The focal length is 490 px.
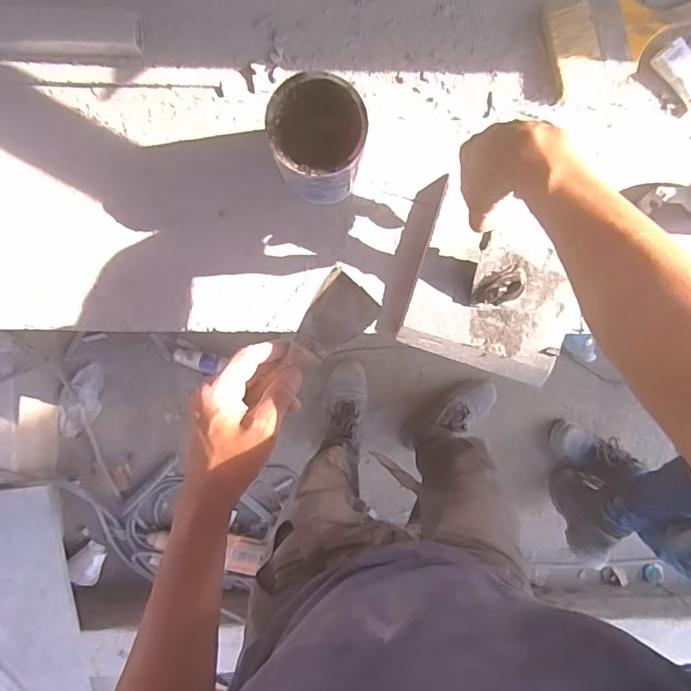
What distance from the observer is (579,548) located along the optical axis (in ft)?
3.995

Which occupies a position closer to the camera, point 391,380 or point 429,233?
point 429,233

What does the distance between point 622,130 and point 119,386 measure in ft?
4.390

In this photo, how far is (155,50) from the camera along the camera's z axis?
23.68 inches

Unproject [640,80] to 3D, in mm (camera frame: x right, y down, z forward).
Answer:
(366, -329, 597)

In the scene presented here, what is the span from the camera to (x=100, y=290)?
0.623 meters

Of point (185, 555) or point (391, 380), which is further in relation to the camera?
point (391, 380)

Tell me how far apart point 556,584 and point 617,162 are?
127.0cm

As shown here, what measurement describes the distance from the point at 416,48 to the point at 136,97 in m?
0.346

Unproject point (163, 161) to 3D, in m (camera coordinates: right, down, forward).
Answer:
(-0.222, -0.224, 0.609)

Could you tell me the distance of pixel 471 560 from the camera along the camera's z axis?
17.15 inches

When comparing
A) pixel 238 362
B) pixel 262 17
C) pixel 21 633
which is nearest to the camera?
pixel 238 362

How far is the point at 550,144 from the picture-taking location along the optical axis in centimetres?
36.0

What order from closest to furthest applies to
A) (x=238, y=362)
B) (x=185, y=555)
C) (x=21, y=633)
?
(x=185, y=555) < (x=238, y=362) < (x=21, y=633)

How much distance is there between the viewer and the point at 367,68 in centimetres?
60.3

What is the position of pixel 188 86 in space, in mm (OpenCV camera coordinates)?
(-191, -315, 606)

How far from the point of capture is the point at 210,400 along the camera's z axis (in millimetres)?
401

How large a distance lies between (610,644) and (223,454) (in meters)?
0.284

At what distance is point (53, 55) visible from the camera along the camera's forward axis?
1.958 ft

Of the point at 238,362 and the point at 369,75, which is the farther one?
the point at 369,75

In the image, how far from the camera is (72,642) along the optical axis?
4.108ft

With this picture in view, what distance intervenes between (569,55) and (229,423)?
22.46 inches

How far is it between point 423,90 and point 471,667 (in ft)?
1.952
